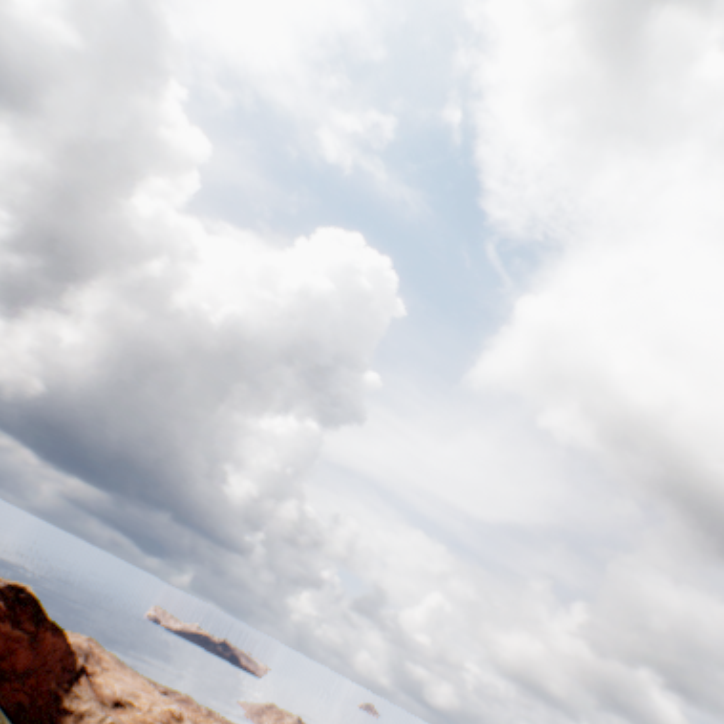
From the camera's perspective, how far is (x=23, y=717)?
5743cm

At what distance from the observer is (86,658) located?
77.0m

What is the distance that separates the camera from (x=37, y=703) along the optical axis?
192ft

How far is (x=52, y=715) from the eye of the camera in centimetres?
5981

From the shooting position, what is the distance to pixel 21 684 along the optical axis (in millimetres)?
57862

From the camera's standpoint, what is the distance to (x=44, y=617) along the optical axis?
198 ft

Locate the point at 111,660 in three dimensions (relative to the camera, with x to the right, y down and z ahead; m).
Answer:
(-31.59, 37.56, 85.78)

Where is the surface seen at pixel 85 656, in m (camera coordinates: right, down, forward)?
(-31.11, 32.90, 76.34)

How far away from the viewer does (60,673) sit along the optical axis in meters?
64.5

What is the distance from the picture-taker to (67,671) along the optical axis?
66.8 meters

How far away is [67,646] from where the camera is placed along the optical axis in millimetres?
63431
